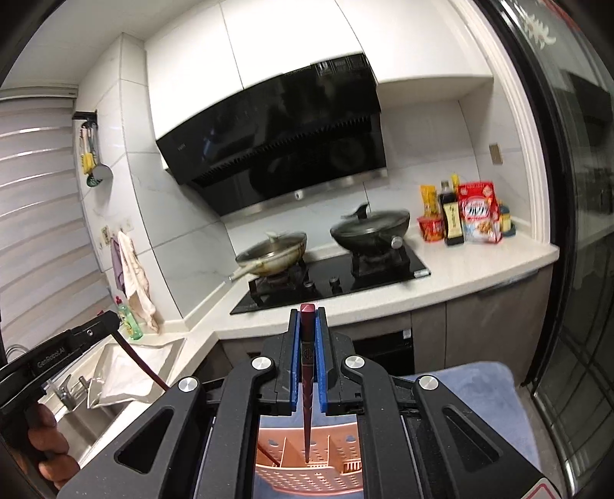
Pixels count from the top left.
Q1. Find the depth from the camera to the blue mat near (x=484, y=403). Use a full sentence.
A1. In camera coordinates, the blue mat near (x=484, y=403) has a depth of 29.2 centimetres.

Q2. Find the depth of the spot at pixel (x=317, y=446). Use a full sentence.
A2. In camera coordinates, the spot at pixel (x=317, y=446) has a depth of 27.2 centimetres.

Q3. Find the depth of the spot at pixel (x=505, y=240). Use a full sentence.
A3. In camera coordinates, the spot at pixel (x=505, y=240) has a depth of 72.9 centimetres.

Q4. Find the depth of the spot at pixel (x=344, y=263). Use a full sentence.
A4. In camera coordinates, the spot at pixel (x=344, y=263) has a depth of 107.8 centimetres.

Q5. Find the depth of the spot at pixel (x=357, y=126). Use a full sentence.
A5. In camera coordinates, the spot at pixel (x=357, y=126) has a depth of 83.3 centimetres.

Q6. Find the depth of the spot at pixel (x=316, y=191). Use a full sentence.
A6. In camera coordinates, the spot at pixel (x=316, y=191) has a depth of 111.9 centimetres.

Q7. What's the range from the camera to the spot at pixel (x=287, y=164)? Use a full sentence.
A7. The picture puts the spot at pixel (x=287, y=164) at a depth of 101.1 centimetres.

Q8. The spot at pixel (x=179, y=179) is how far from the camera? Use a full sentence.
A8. The spot at pixel (x=179, y=179) is at a depth of 90.3 centimetres.

